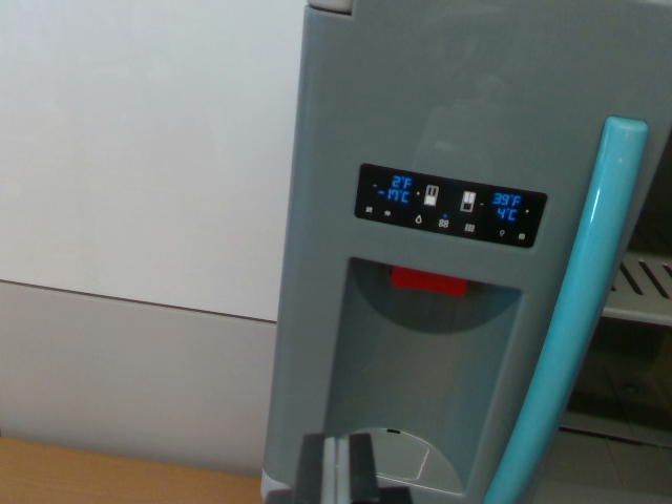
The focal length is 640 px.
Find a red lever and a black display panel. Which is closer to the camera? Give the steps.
Red lever: pixel (426, 280), depth ≈ 32.4 cm
Black display panel: pixel (452, 204), depth ≈ 28.9 cm
Comparison: 28.9 < 32.4
Answer: black display panel
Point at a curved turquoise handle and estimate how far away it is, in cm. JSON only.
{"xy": [583, 315], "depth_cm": 28.8}
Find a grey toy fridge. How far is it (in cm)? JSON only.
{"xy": [461, 116], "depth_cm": 27.1}
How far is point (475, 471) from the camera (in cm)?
35.9
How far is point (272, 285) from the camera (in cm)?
57.1
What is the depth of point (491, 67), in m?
0.26
